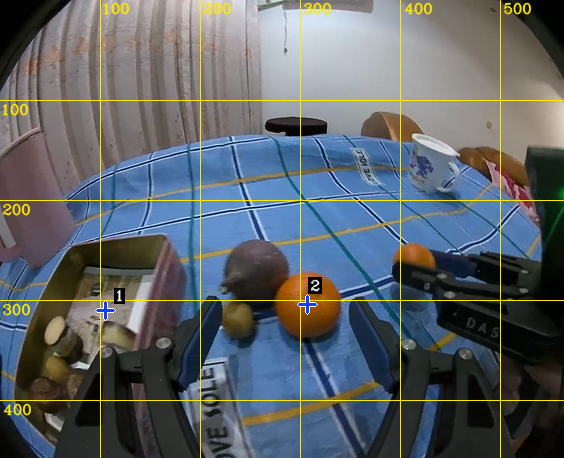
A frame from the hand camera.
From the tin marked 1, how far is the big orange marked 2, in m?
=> 0.192
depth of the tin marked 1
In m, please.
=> 0.151
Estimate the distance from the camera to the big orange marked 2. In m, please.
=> 0.132
